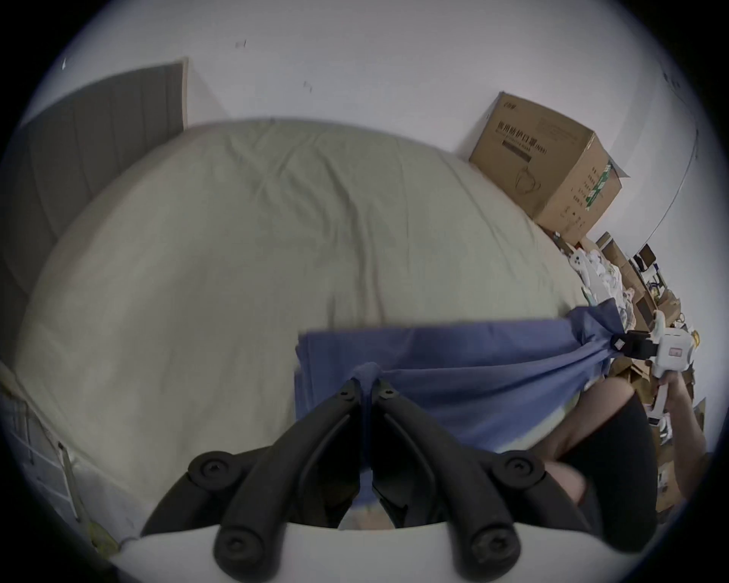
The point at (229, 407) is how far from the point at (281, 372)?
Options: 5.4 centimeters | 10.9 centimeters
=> 5.4 centimeters
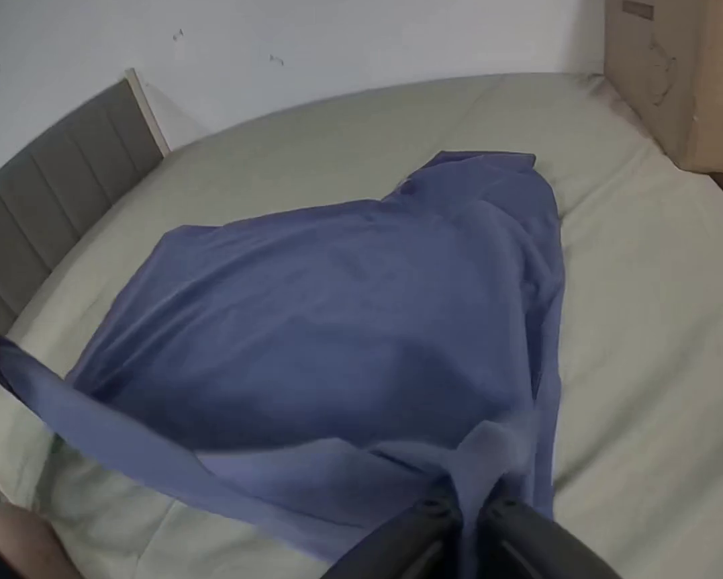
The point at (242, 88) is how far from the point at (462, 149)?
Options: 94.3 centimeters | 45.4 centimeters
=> 94.3 centimeters
